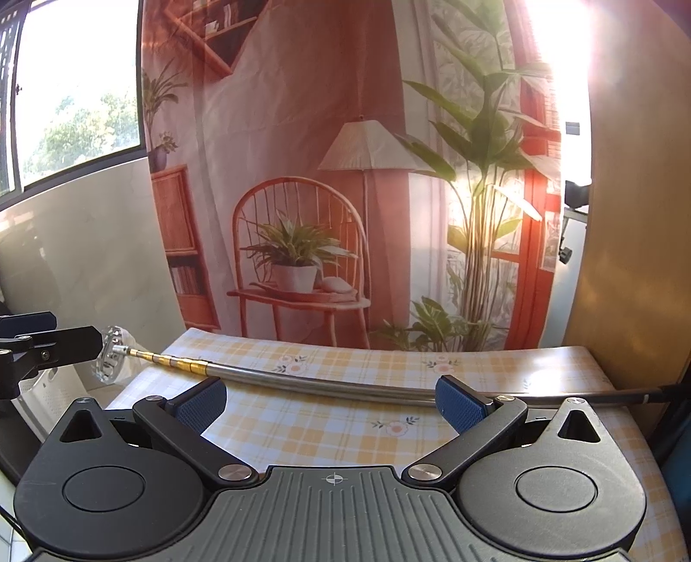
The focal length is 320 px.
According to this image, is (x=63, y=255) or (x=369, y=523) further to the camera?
(x=63, y=255)

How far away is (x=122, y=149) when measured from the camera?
114.4 cm

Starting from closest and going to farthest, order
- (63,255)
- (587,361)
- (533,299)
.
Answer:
(587,361) → (533,299) → (63,255)

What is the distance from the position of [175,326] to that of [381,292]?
1.013m

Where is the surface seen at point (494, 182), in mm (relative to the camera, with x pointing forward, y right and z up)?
(638, 376, 274)

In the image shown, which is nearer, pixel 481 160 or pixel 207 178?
pixel 481 160

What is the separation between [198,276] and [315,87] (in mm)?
711

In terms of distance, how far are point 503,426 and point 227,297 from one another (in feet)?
3.433

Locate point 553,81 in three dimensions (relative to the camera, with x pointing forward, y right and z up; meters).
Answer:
(0.471, 0.507, 0.500)

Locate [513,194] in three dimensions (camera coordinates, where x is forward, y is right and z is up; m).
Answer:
(0.633, 0.423, 0.249)

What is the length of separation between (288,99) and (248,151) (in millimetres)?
183

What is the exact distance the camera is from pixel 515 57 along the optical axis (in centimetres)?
48.1

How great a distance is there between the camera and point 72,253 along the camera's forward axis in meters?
1.068

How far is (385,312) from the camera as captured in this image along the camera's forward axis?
0.896m

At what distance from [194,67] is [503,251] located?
3.313ft

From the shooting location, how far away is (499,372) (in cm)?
51.2

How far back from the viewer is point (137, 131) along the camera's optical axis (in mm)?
1179

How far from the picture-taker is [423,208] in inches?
28.67

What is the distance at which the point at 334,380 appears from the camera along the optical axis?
0.546m

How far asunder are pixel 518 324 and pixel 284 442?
65.7 cm

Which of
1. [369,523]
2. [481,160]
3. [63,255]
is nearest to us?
[369,523]

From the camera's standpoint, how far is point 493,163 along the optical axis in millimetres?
620
